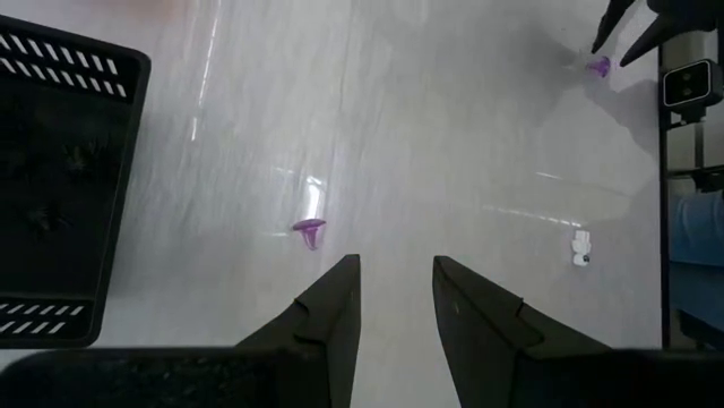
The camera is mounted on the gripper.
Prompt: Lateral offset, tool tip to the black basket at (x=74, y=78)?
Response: left by 183 millimeters

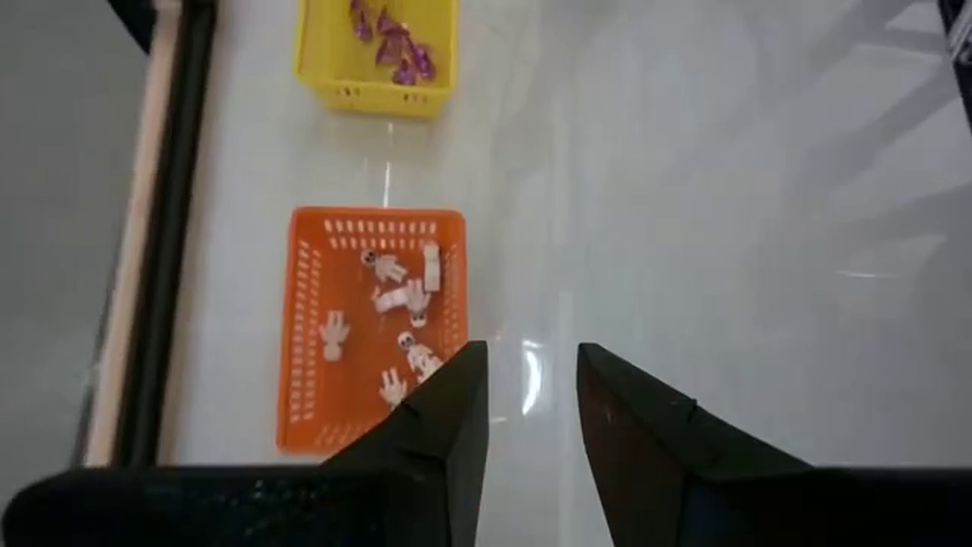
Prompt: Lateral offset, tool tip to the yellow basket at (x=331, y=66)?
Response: left by 141 millimeters

